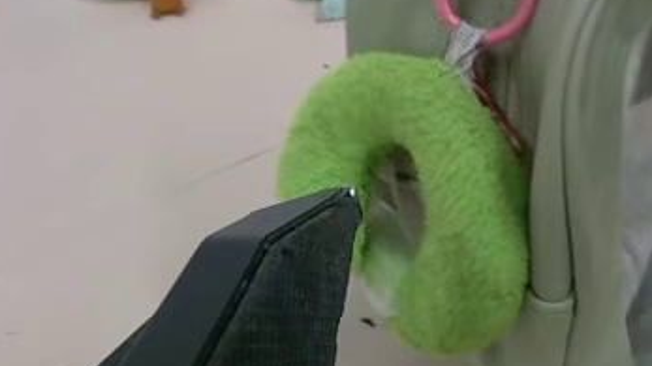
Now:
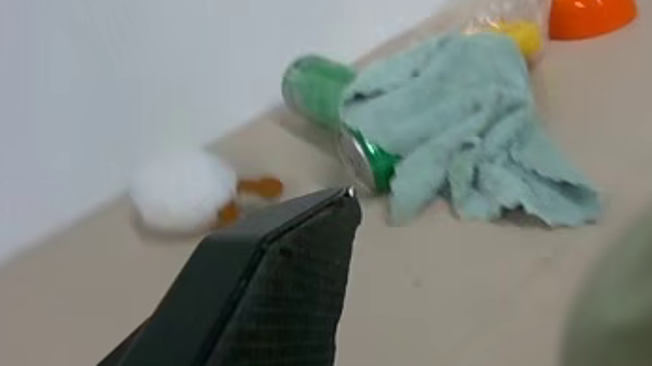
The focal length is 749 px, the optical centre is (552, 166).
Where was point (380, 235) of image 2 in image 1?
[306, 25]
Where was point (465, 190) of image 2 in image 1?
hidden
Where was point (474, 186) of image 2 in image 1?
hidden
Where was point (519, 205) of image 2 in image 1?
hidden
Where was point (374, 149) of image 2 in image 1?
out of view
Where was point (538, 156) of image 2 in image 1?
out of view
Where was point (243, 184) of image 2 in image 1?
out of view
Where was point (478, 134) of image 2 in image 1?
out of view
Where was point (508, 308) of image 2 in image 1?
hidden
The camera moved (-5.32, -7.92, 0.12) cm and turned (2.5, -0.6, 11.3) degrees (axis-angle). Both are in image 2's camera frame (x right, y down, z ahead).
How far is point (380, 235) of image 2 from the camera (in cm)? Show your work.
In image 1: (306, 25)
Lens distortion: small
Without the rotation = (306, 25) rotated by (-2.5, 0.6, -11.3) degrees = (297, 108)
Parallax in y = 108 - 235 = -127 px
Pixels from centre = 108 - 166 = -58 px
Depth = (focal length * move down - pixels from centre * move ahead) / parallax = (749 * (-7.92) - (-58) * 0.12) / (-127) = (-5932.08 - (-6.96)) / (-127) = -5925.12 / (-127) = 46.7 cm
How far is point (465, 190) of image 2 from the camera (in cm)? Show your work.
In image 1: hidden, so can't triangulate
Estimated depth ~ 46.9 cm
